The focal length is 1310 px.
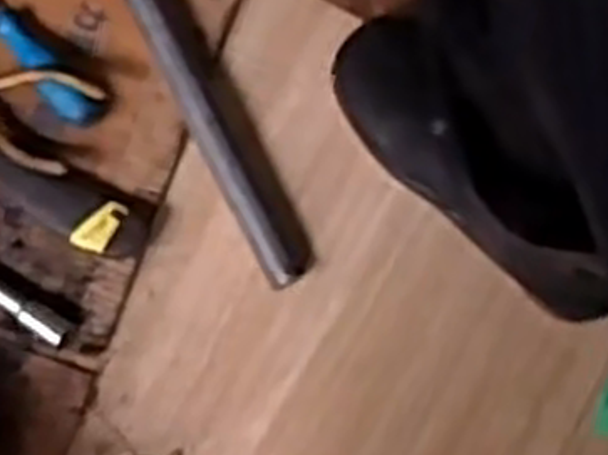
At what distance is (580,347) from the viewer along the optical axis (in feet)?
2.80

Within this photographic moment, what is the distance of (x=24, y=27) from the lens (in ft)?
2.88

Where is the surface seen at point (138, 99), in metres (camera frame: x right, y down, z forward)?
(-0.113, -0.087, 0.890)

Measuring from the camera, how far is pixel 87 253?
84.8 cm

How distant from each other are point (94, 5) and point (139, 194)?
138 millimetres

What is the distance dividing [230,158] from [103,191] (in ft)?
0.29

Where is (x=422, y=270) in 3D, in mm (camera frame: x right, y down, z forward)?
(78, 28, 866)

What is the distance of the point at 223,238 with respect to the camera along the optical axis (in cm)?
87.2

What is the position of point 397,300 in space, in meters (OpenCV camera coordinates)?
(0.062, 0.048, 0.863)

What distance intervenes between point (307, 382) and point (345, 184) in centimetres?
13.7

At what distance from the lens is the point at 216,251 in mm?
871

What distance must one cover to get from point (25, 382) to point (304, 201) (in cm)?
22.1

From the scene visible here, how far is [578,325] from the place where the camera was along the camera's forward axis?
856 mm

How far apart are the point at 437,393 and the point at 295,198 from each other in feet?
0.53

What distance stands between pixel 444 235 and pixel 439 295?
0.130 feet

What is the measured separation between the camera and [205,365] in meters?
0.85

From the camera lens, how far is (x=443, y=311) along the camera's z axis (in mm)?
861

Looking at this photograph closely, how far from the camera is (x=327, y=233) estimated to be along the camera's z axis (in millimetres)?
880
